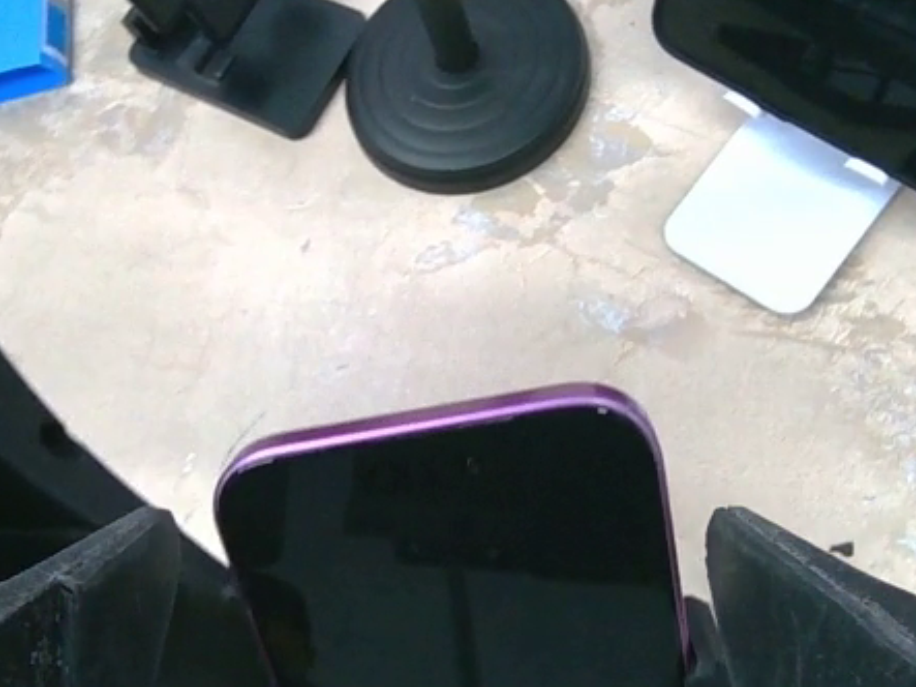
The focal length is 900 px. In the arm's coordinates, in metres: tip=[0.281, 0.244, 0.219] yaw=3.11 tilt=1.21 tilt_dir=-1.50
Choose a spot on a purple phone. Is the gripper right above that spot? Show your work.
Purple phone: pixel (449, 532)
Going straight down, the gripper lands at: (441, 526)
Offset right in the image ~ 0.004 m
Offset up in the image ~ -0.003 m
Image right, in the arm's axes = (cos(yaw), sin(yaw)) = (cos(3.11), sin(3.11)) = (-1.000, 0.032)
Image up, in the arm's axes = (-sin(yaw), cos(yaw)) = (-0.032, -1.000)
Move = offset right * image right + offset up * image up = 0.004 * (-1.000, 0.032) + (-0.003) * (-0.032, -1.000) = (-0.004, 0.003) m
New position = tip + move = (0.281, 0.244) + (-0.004, 0.003) = (0.277, 0.247) m
Distance to move = sqrt((-0.004)**2 + 0.003**2) = 0.005 m
Lined up (within 0.02 m)? 0.005 < 0.02, so yes
